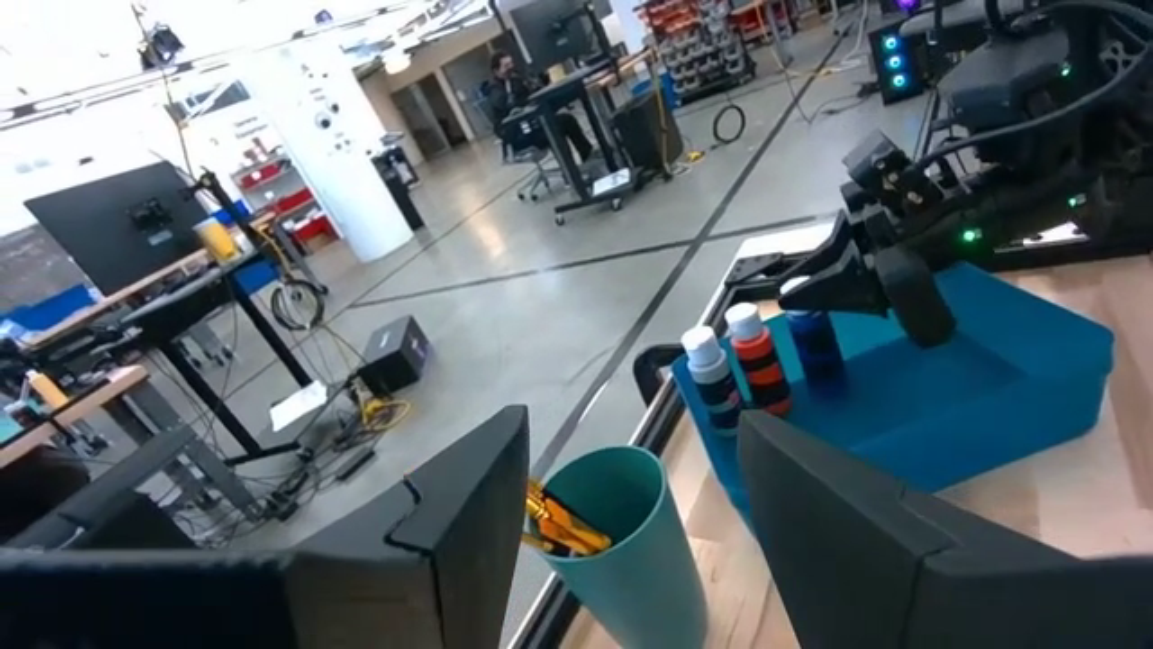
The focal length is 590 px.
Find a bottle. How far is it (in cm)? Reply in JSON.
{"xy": [753, 348], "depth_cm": 48.0}
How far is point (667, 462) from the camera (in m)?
0.518
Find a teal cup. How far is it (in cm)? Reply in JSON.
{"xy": [635, 583], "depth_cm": 30.8}
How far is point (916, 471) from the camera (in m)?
0.369
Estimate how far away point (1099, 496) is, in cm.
33.5
